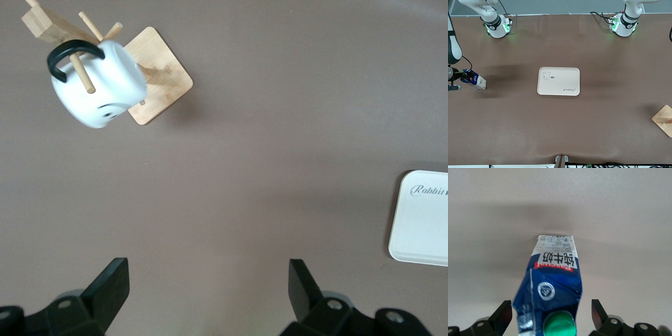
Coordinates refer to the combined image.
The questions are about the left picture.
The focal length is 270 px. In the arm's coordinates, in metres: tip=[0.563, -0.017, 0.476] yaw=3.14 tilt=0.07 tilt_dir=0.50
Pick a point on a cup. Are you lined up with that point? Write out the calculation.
Cup: pixel (102, 83)
Going straight down, the gripper lands at: (235, 171)
Offset right in the picture ≈ -0.148 m
Offset up in the picture ≈ 0.150 m
Picture right, in the arm's axes = (cos(yaw), sin(yaw)) = (cos(3.14), sin(3.14)) = (-1.000, 0.002)
Picture up, in the arm's axes = (-sin(yaw), cos(yaw)) = (-0.002, -1.000)
Move = offset right × picture right + offset up × picture up = -0.148 × (-1.000, 0.002) + 0.150 × (-0.002, -1.000) = (0.148, -0.150) m
Goal = tip + move = (0.563, -0.017) + (0.148, -0.150) = (0.711, -0.167) m
Distance to move = √(0.148² + (-0.150)²) = 0.211 m
Lined up (within 0.02 m)? 0.211 ≥ 0.02, so no
